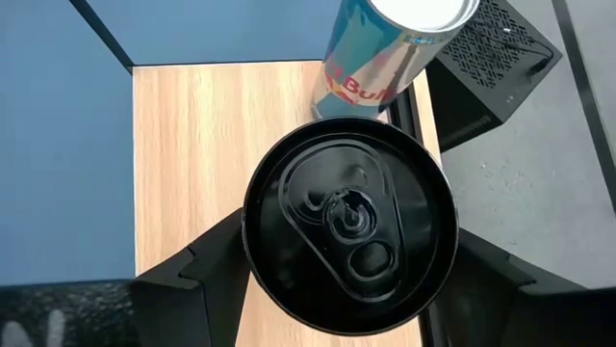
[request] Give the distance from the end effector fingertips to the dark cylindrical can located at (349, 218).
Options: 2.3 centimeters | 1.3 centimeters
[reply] 2.3 centimeters
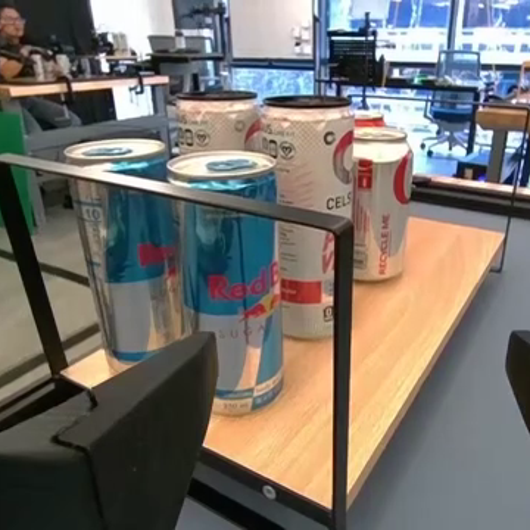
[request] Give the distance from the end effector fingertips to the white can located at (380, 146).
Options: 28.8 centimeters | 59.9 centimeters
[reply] 28.8 centimeters
